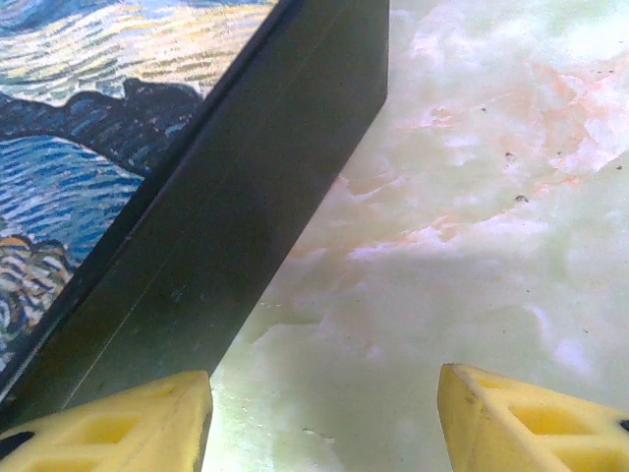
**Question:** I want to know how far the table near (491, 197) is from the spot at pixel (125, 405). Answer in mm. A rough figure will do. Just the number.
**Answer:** 136

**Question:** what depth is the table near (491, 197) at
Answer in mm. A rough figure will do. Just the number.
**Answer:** 146

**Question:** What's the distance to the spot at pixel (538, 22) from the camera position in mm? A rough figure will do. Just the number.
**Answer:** 168

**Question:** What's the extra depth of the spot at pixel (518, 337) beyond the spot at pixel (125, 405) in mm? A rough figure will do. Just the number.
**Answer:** 56

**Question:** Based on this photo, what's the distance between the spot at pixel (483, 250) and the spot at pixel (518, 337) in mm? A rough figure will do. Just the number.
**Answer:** 32

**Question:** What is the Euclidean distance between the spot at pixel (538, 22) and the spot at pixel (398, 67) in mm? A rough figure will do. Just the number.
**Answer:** 64

